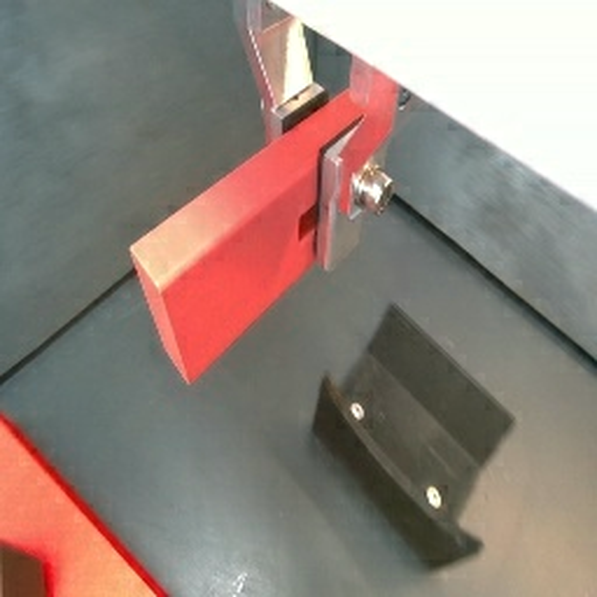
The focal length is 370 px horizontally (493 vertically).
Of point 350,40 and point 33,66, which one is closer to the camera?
point 350,40

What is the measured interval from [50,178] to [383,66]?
1.103 feet

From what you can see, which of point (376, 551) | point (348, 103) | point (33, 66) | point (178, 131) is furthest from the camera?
point (178, 131)

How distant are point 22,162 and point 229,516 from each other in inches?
11.06

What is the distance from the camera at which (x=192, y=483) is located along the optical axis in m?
0.29

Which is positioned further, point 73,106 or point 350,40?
point 73,106

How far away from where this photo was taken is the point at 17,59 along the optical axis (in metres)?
0.30

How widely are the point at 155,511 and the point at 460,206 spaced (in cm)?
36.9

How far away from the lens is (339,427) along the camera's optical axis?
0.27 m

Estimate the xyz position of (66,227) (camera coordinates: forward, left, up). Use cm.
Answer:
(32.9, 20.5, 5.0)

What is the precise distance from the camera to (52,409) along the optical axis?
306 mm

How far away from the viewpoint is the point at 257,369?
332 mm

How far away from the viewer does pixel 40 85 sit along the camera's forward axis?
12.24 inches

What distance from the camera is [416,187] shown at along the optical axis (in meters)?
0.42

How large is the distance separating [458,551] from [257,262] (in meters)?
0.20

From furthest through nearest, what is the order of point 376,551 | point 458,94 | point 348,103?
1. point 376,551
2. point 348,103
3. point 458,94

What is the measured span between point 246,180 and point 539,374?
0.35 meters

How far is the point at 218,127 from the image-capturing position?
0.40 meters

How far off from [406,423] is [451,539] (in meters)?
0.09

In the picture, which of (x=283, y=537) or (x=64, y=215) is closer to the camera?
(x=283, y=537)

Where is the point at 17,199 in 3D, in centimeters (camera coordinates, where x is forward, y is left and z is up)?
(30.7, 23.3, 6.5)

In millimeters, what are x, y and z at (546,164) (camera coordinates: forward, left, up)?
(64, -45, 18)

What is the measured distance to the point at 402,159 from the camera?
422 millimetres
